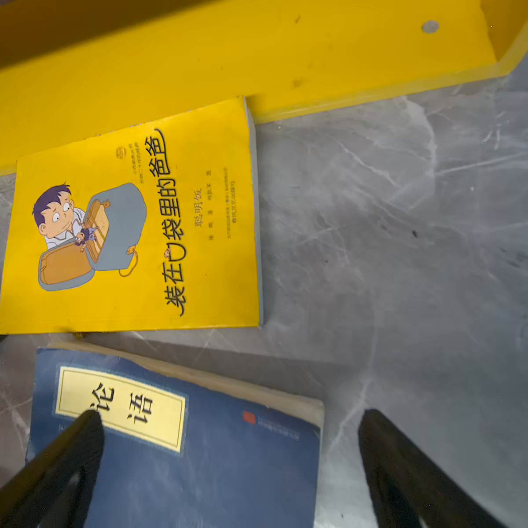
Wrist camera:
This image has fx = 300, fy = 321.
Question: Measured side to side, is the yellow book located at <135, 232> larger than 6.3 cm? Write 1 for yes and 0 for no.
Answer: 1

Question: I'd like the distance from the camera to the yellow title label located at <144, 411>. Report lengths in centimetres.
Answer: 18.5

